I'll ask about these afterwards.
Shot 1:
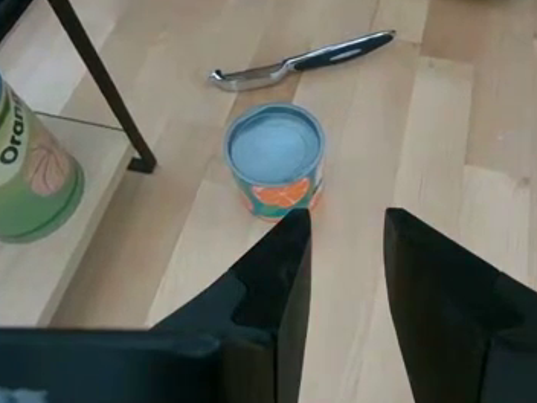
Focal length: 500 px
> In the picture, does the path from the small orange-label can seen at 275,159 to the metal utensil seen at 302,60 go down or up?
up
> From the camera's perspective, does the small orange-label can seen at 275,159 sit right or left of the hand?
left
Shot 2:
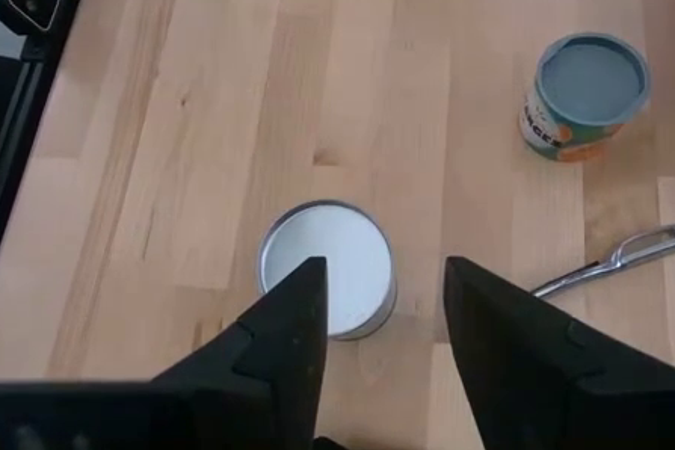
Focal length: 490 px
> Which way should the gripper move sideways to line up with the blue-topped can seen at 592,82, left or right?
right
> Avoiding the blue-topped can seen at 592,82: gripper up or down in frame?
down
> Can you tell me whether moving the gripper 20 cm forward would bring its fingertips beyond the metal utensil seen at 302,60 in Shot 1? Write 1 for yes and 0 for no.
0
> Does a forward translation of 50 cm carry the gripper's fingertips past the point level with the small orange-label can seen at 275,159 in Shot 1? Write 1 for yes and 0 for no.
1
